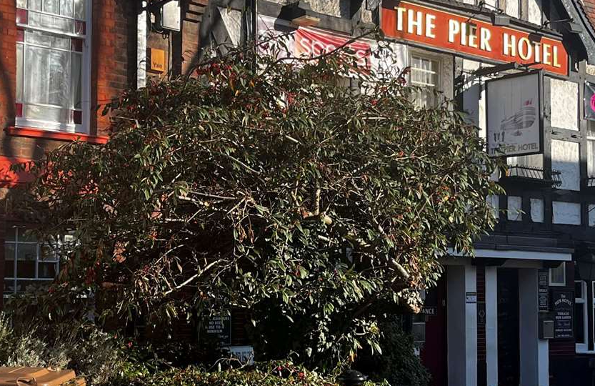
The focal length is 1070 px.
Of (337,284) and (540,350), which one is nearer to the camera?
(337,284)

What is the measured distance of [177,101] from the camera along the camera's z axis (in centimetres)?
973

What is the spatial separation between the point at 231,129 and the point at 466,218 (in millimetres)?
2481

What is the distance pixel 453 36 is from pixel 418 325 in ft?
14.8

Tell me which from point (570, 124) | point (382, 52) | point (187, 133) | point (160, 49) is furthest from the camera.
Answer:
point (570, 124)

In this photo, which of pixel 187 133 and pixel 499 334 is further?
pixel 499 334

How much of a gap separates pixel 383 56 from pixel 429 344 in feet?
17.8

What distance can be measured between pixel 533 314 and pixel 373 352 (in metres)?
8.93

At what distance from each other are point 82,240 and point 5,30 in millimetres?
3295

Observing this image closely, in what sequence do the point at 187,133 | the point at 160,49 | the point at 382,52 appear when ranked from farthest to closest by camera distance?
the point at 382,52, the point at 160,49, the point at 187,133

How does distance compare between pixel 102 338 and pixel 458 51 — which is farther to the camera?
pixel 458 51

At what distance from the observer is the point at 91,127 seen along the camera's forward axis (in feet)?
38.2

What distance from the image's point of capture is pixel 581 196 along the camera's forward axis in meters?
18.8

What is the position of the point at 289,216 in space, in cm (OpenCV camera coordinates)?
(-7, 19, 872)

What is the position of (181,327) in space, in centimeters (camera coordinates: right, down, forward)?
(-115, 133, 1052)

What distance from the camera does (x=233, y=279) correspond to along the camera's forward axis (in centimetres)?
873

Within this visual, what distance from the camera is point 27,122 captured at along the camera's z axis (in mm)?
11215

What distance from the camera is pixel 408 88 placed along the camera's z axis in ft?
33.6

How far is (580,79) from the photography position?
61.7 feet

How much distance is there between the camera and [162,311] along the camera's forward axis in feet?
28.8

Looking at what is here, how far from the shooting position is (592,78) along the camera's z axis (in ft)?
63.0

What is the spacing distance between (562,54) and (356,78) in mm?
9664

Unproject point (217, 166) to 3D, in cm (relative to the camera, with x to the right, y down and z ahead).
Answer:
(-66, -22, 881)
